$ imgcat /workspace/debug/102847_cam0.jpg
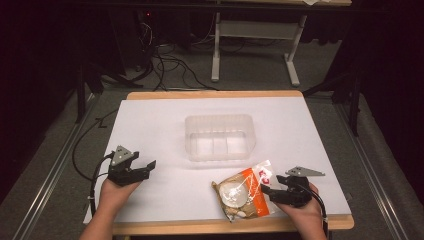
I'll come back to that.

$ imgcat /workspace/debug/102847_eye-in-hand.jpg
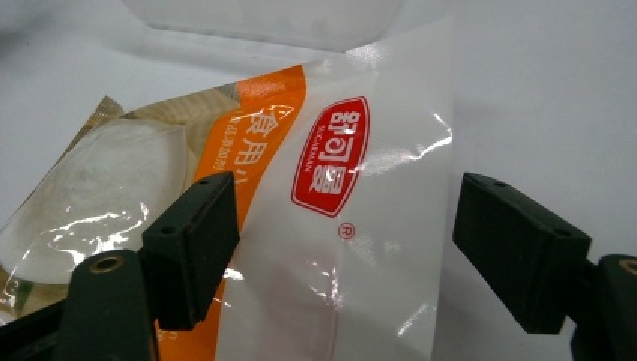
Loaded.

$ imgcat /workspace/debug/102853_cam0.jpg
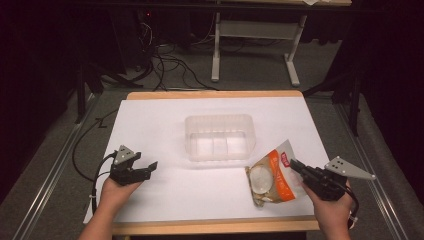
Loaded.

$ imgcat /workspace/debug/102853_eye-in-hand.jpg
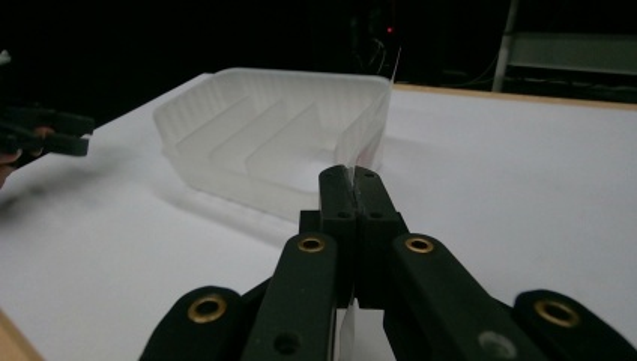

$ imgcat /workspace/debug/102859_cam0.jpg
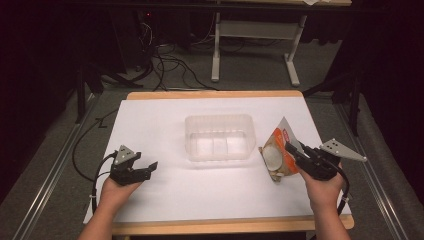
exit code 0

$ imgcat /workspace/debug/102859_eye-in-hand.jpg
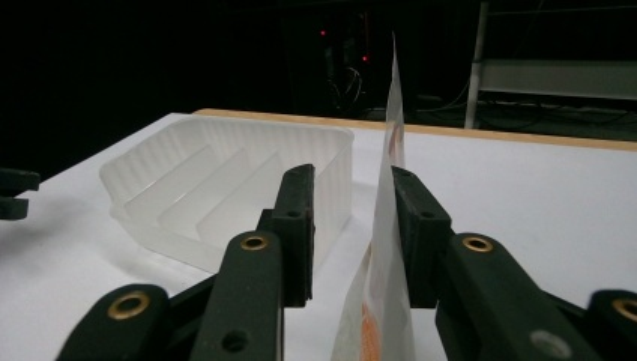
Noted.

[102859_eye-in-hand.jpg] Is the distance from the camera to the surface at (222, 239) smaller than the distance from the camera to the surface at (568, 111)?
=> Yes
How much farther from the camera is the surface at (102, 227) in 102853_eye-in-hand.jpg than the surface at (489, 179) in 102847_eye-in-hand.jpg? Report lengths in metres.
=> 0.264
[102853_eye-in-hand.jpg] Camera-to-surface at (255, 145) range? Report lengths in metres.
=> 0.362
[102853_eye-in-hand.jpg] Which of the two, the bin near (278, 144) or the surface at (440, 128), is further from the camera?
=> surface at (440, 128)
